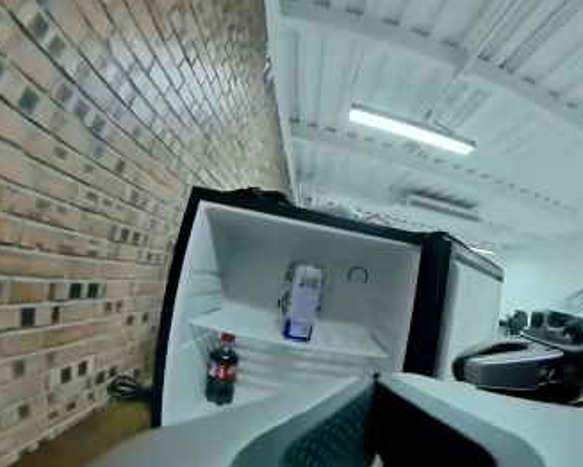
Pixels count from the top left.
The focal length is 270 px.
For pixel (232, 107) and pixel (175, 205), which is farther from the camera? Answer in JSON. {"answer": "pixel (232, 107)"}
Which of pixel (189, 237) and pixel (443, 204) is at the greater distance from the camera? Answer in JSON. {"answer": "pixel (443, 204)"}
Camera distance of pixel (553, 414) in metres? Answer in JSON. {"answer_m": 0.05}
Range to pixel (505, 213) in metres? Answer in JSON. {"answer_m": 3.58}
For this image, determine the depth of pixel (460, 16). I need it in metres. Answer in JSON. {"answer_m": 1.28}
How far from pixel (443, 204) is pixel (232, 107) in metres? Answer in JSON. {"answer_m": 3.73}
